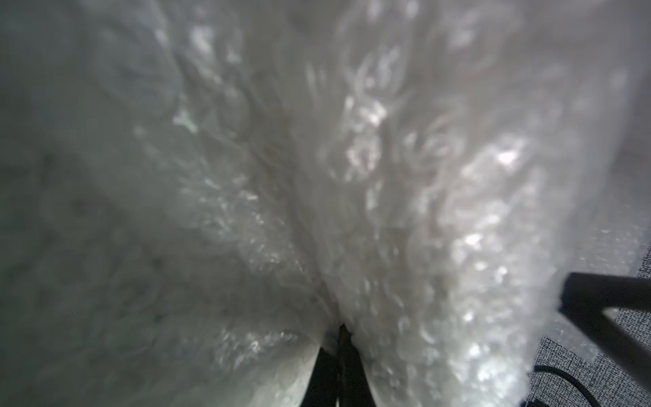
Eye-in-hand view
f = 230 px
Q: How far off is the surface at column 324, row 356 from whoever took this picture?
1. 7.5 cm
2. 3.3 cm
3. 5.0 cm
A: 1.
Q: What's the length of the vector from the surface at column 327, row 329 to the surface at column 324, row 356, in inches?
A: 0.4 in.
